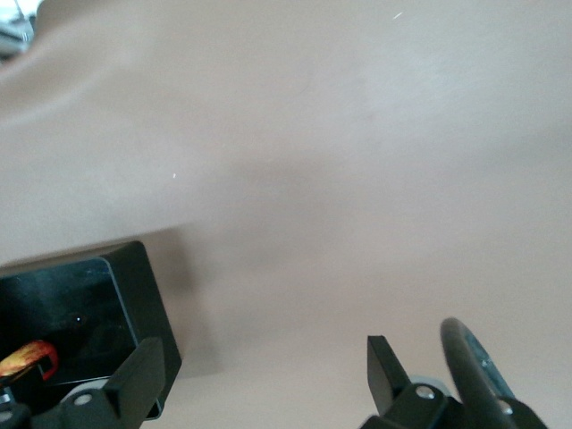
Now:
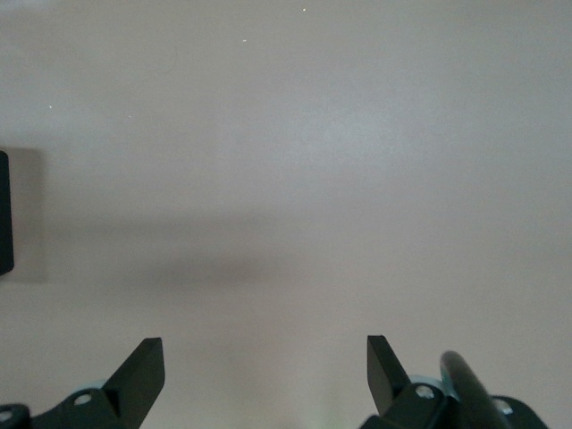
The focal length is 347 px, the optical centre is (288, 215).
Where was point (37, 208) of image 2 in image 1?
[189, 297]
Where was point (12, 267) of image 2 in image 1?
[180, 363]
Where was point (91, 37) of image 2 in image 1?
[200, 81]
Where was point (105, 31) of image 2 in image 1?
[214, 68]
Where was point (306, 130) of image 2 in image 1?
[506, 118]
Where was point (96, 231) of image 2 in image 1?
[261, 308]
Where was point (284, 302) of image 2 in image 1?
[512, 340]
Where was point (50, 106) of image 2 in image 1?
[174, 178]
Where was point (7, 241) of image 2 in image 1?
[170, 341]
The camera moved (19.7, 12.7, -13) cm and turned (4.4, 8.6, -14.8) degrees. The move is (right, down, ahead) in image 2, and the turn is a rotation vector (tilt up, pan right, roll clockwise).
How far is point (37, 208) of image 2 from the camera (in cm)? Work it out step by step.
Match in image 1: (189, 297)
Lens distortion: small
With the camera's turn undone = (189, 297) rotated by (-4.4, -8.6, 14.8) degrees = (104, 294)
Shift in y = 294 - 208 = 86 px
Pixels from centre = 294 - 215 = 79 px
Depth = (focal length * move down - pixels from centre * move ahead) / shift = (347 * 12.7 - 79 * (-13)) / 86 = (4406.9 - (-1027)) / 86 = 5433.9 / 86 = 63.2 cm
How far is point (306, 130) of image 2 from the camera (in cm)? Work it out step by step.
Match in image 1: (506, 118)
Lens distortion: small
With the camera's turn undone = (506, 118) rotated by (-4.4, -8.6, 14.8) degrees = (450, 199)
Shift in x = 450 - 306 = 144 px
Pixels from centre = 450 - 288 = 162 px
Depth = (focal length * move right - pixels from centre * move ahead) / shift = (347 * 19.7 - 162 * (-13)) / 144 = (6835.9 - (-2106)) / 144 = 8941.9 / 144 = 62.1 cm
